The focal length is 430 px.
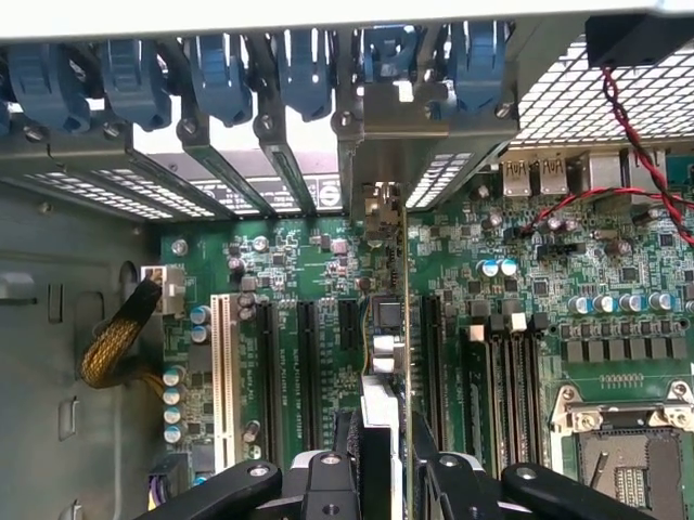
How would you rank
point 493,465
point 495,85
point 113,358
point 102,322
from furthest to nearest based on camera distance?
1. point 493,465
2. point 102,322
3. point 113,358
4. point 495,85

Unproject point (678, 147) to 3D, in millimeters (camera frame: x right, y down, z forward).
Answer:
(153, -54, 194)

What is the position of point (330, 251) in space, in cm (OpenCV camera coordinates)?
(-0.8, -0.7, 22.1)

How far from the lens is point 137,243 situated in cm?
21.2

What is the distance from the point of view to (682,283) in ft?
0.71

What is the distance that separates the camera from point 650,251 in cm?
21.8

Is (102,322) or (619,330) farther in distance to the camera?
(619,330)

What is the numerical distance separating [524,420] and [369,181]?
5.83 inches

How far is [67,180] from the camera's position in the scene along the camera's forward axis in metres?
0.13

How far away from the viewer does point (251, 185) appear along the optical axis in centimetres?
16.1

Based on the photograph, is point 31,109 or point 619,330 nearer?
point 31,109

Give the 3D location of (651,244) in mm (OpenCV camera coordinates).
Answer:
(158, -11, 218)

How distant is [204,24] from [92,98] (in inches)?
2.24

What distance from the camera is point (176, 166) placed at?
134 mm

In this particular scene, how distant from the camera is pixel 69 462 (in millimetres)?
157

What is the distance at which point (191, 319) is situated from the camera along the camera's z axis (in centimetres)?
21.2

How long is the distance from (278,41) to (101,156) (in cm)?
5.7

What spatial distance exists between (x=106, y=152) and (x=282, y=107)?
4.8cm

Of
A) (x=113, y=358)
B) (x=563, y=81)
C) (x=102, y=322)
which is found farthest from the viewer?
(x=102, y=322)

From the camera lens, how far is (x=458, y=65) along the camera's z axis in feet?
0.32

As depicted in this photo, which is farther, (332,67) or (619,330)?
(619,330)

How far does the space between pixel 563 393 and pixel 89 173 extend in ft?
0.74

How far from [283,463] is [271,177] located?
14.5 centimetres
